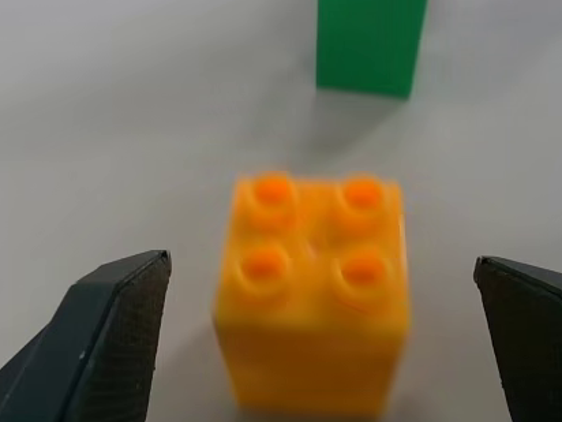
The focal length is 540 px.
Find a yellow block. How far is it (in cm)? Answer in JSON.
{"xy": [313, 294], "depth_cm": 8.5}
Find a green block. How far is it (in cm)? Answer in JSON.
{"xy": [374, 7], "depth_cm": 14.8}
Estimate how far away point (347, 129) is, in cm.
15.8
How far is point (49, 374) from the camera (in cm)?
6.2
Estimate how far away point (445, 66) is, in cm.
17.2
